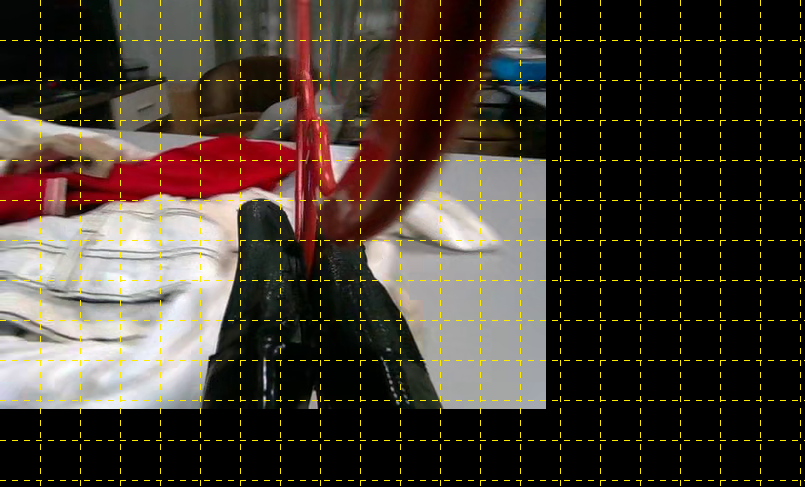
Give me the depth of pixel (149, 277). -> 0.212 m.
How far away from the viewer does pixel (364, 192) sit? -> 0.063 m.
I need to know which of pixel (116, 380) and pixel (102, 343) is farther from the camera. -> Pixel (102, 343).
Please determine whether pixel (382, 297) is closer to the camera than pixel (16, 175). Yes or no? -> Yes.
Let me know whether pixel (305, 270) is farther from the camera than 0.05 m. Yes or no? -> Yes.
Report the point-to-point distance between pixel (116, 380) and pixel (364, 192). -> 0.144 m.
